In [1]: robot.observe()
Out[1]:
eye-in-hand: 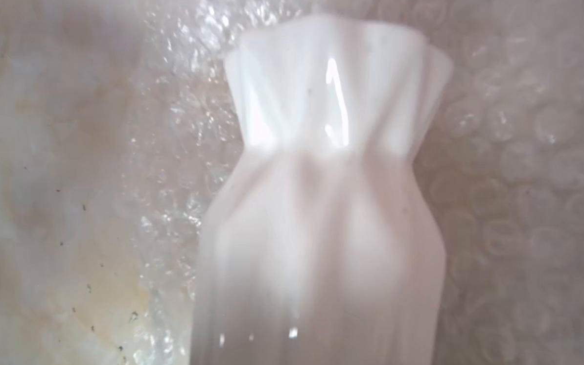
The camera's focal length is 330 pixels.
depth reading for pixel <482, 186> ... 0.101 metres.
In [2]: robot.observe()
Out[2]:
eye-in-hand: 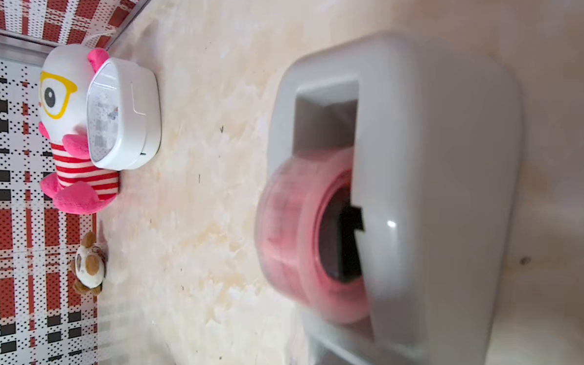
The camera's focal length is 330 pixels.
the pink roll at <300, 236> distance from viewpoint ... 0.080 metres.
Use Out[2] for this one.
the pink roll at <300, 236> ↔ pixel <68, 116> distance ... 0.400 metres.
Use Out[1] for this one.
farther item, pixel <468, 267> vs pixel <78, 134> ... Pixel <78, 134>.
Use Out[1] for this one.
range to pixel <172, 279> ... 0.143 metres.
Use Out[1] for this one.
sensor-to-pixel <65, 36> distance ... 0.173 metres.
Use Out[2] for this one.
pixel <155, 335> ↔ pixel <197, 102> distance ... 0.234 metres.
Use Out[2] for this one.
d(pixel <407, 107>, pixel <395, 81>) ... 0.006 metres.
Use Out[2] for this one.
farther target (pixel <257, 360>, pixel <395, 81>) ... Pixel <257, 360>.
